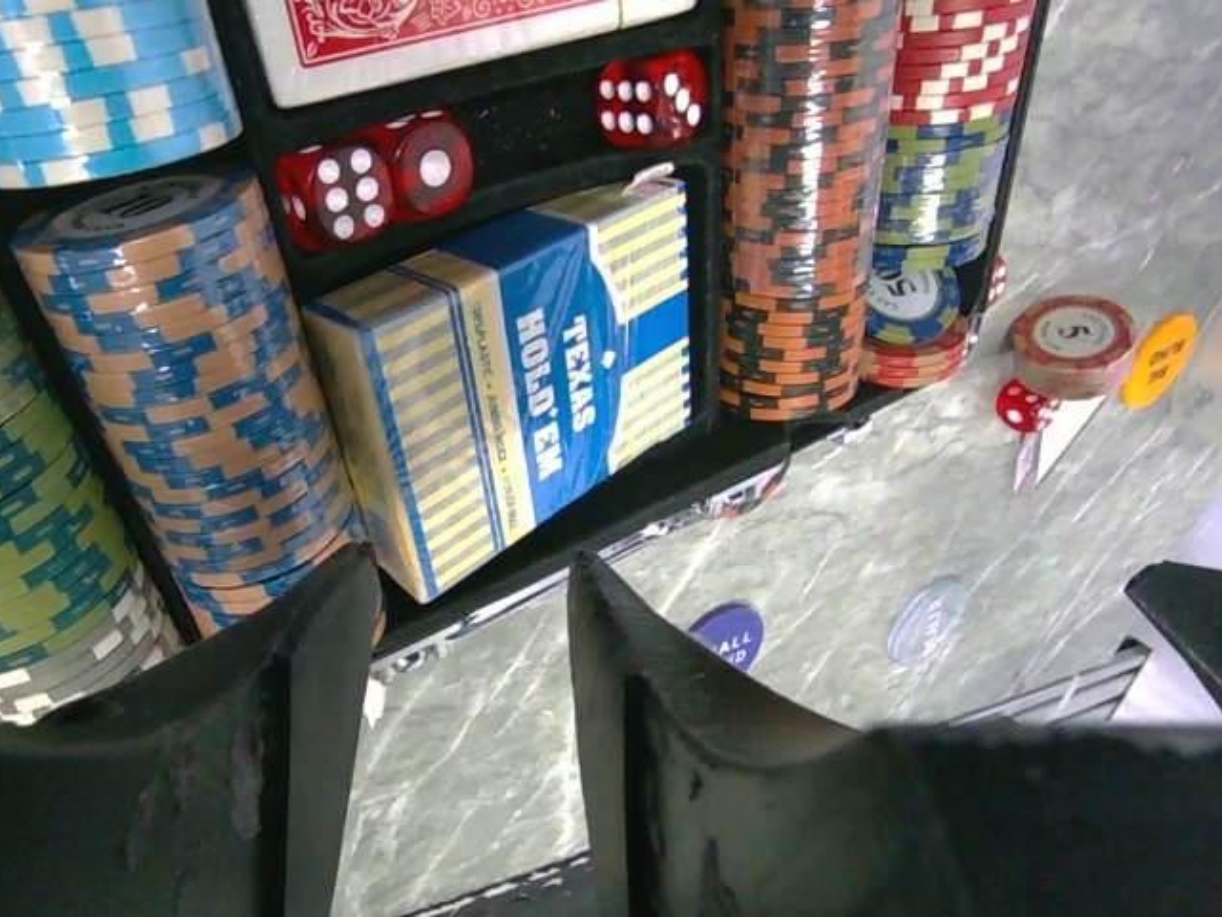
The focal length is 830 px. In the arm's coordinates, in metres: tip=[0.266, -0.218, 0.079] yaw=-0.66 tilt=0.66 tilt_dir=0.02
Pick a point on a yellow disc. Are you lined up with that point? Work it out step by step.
Yellow disc: at (1165, 348)
Going straight down, the gripper lands at: (415, 503)
Error right in the image ~ 0.415 m
Error up in the image ~ -0.051 m, ignoring height (the point only appears above the landing spot because of the viewpoint)
Image right, in the arm's axes = (cos(yaw), sin(yaw)) = (cos(-0.66), sin(-0.66)) = (0.790, -0.613)
Image up, in the arm's axes = (-sin(yaw), cos(yaw)) = (0.613, 0.790)
Move = error right * image right + error up * image up = 0.415 * (0.790, -0.613) + (-0.051) * (0.613, 0.790) = (0.297, -0.295) m
Goal = tip + move = (0.266, -0.218) + (0.297, -0.295) = (0.563, -0.513) m
Length of the move = sqrt(0.297**2 + (-0.295)**2) = 0.419 m
Lined up (within 0.02 m)? 0.419 >= 0.02, so no
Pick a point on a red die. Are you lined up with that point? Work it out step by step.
Red die: at (655, 86)
Going straight down, the gripper lands at: (415, 503)
Error right in the image ~ 0.065 m
Error up in the image ~ 0.074 m
Image right, in the arm's axes = (cos(yaw), sin(yaw)) = (cos(-0.66), sin(-0.66)) = (0.790, -0.613)
Image up, in the arm's axes = (-sin(yaw), cos(yaw)) = (0.613, 0.790)
Move = error right * image right + error up * image up = 0.065 * (0.790, -0.613) + 0.074 * (0.613, 0.790) = (0.097, 0.019) m
Goal = tip + move = (0.266, -0.218) + (0.097, 0.019) = (0.363, -0.199) m
Length of the move = sqrt(0.097**2 + 0.019**2) = 0.099 m
Lined up (within 0.02 m)? 0.099 >= 0.02, so no
